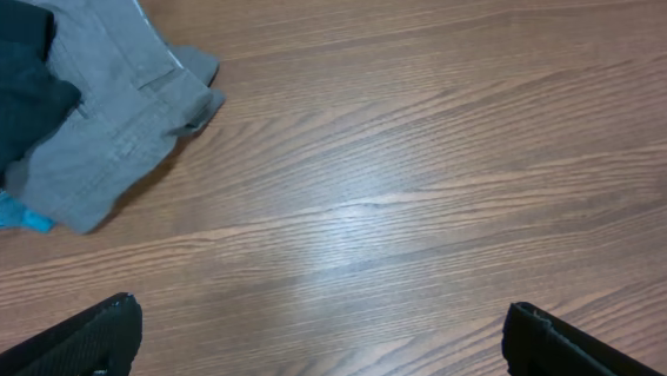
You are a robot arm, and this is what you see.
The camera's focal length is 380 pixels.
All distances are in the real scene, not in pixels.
Input: Length of the straight line joining the point at (609, 315) and the point at (102, 98)?
Output: 60 cm
Input: How far away does the point at (112, 259) sit from the point where this was shot?
Output: 42 cm
Input: Distance from camera to the point at (102, 98): does it exceed 90 cm?
Output: nope
Input: Is the point at (106, 248) or is the point at (634, 131) the farther one from the camera?
Output: the point at (634, 131)
Input: How much distance separates the camera from the point at (609, 315)?
Output: 45 cm
Input: how far apart the point at (394, 170) and the point at (112, 259)
Output: 34 cm
